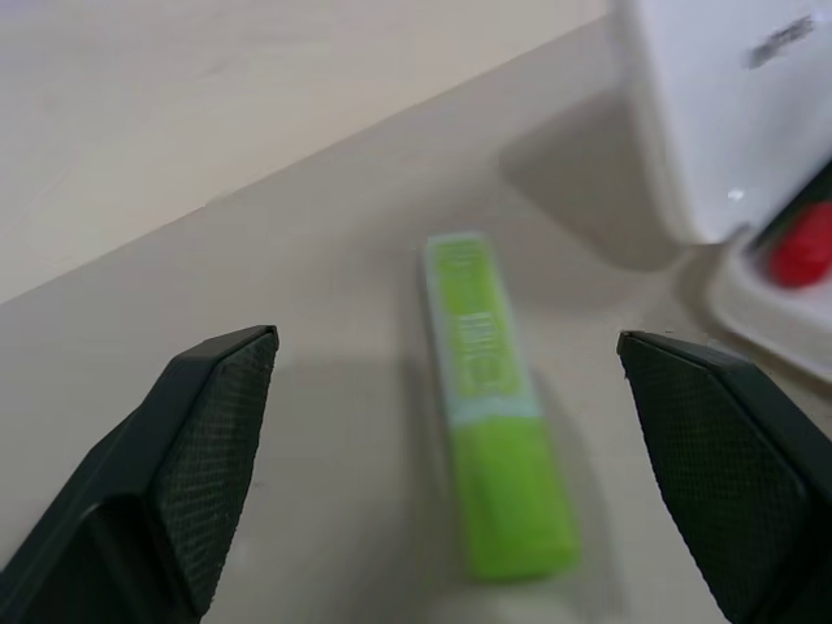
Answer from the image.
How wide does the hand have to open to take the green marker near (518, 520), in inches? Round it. 1
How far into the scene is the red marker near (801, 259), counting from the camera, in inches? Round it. 6
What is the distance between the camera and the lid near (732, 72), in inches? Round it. 6
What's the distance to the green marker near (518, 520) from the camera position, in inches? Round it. 4
